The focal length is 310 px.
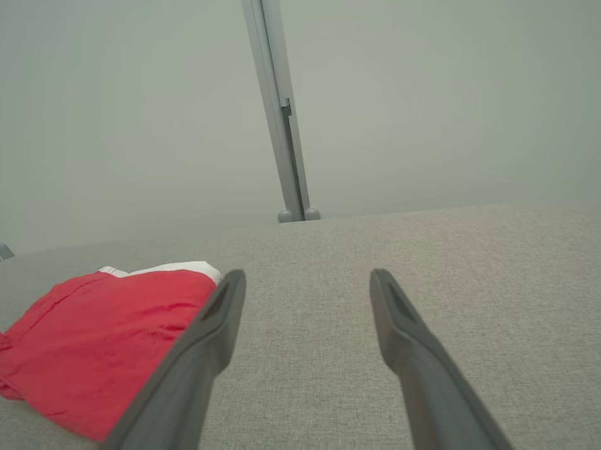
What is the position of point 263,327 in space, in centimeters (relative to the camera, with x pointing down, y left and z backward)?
(9.4, 3.5, -27.7)

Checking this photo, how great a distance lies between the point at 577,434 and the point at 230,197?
2.529ft

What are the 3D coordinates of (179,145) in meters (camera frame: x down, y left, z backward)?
(-0.193, 0.294, -0.767)

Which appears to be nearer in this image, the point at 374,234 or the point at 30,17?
the point at 374,234

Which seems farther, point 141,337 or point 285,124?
point 285,124

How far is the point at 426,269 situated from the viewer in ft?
1.044

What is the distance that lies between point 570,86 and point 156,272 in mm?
808

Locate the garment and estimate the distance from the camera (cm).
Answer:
(101, 343), 23.7 cm

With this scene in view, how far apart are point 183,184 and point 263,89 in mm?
320

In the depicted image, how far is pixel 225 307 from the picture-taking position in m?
0.084

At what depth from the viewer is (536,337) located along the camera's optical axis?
8.93 inches

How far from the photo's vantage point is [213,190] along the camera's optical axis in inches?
32.21

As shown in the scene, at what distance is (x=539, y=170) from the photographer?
693 mm

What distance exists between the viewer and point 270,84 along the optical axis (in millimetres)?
684

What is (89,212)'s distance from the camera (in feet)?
2.927

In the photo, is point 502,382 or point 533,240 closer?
point 502,382

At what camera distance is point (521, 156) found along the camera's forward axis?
2.241ft

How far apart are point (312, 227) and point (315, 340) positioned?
0.222m
